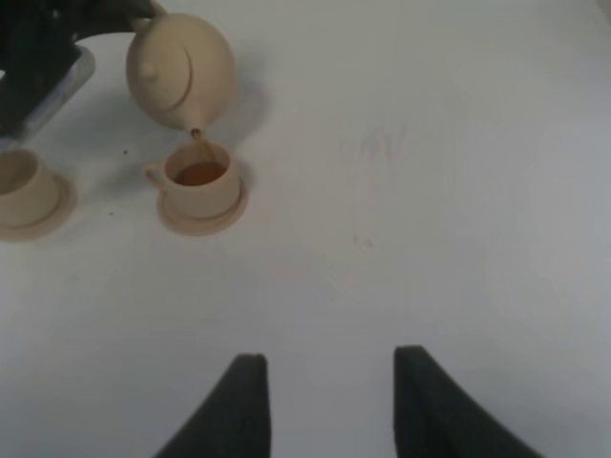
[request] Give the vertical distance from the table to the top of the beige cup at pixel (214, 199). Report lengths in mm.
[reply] approx. 46 mm
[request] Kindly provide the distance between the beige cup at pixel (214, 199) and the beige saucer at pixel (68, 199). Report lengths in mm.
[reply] approx. 134 mm
